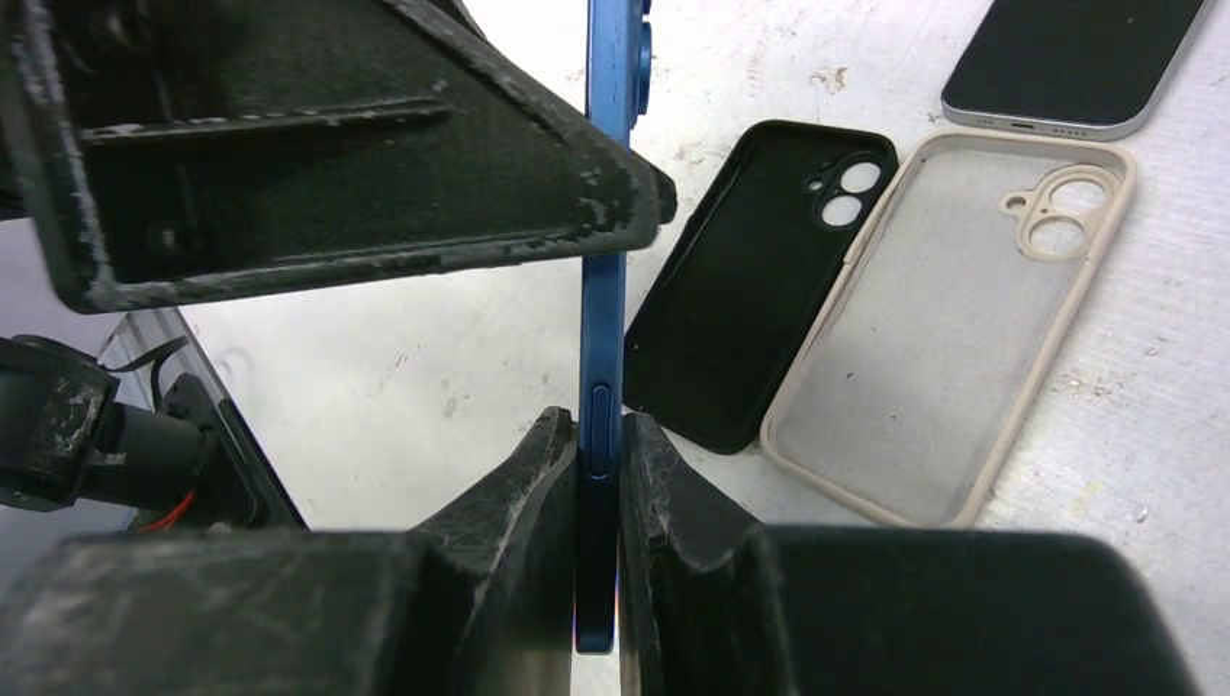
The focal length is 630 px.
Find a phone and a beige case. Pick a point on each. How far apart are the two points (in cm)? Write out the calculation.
Phone: pixel (1065, 65), depth ≈ 23.9 cm
Beige case: pixel (898, 409), depth ≈ 22.3 cm
Gap across the image ≈ 14.9 cm
Depth gap = 23.9 - 22.3 = 1.6 cm
Total distance = √(gap across the image² + depth gap²) = √(14.9² + 1.6²) = 15.0 cm
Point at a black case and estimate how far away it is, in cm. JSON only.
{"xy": [728, 312], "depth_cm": 27.5}
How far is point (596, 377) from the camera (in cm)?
11.0
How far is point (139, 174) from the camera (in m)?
0.089
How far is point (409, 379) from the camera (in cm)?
37.3
